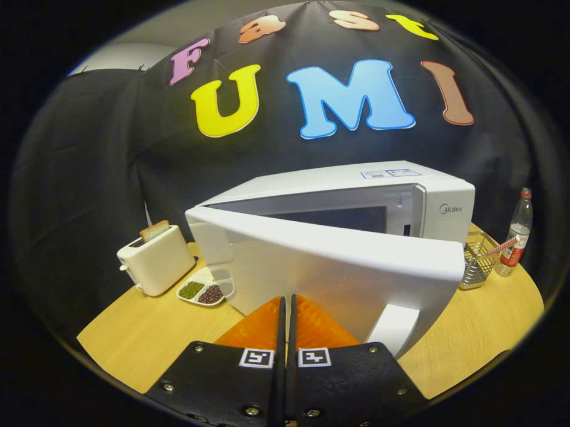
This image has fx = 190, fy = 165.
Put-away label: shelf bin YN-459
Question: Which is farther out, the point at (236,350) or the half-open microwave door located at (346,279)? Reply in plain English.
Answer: That's the half-open microwave door located at (346,279).

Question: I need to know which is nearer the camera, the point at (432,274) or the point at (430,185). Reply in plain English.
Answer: Pretty sure it's the point at (432,274).

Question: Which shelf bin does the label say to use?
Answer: YN-459

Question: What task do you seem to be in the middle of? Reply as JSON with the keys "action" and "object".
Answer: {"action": "opening or closing the door", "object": "microwave"}

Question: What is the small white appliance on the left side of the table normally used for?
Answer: Toasting bread

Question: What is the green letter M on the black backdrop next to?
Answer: The letter M is blue, not green, and it sits between a yellow U and a brown I.

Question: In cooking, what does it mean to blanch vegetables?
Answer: Boil briefly, then cool quickly

